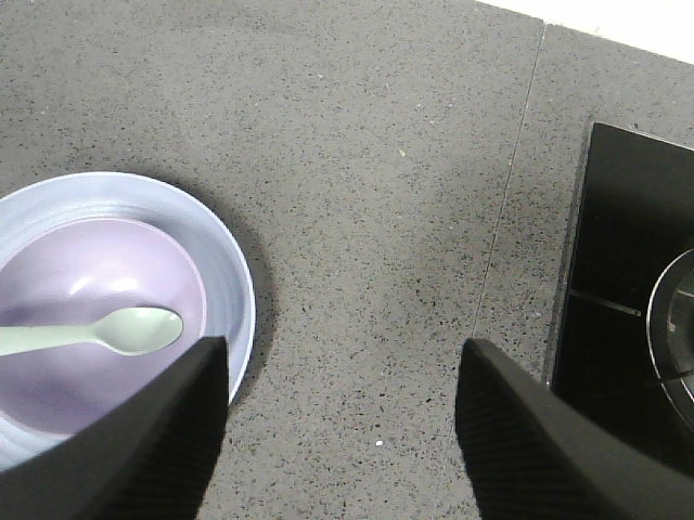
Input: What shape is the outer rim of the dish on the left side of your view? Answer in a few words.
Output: Round, partly out of view
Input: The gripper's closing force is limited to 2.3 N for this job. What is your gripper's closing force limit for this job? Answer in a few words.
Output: 2.3 N
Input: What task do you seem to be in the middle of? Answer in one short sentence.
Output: I seem to be handling tableware on a kitchen counter, though the exact task isn't clear.
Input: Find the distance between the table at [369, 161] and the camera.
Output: 45.2 centimeters
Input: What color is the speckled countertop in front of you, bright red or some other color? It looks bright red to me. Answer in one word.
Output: Gray
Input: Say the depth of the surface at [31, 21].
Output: 49.8 centimeters
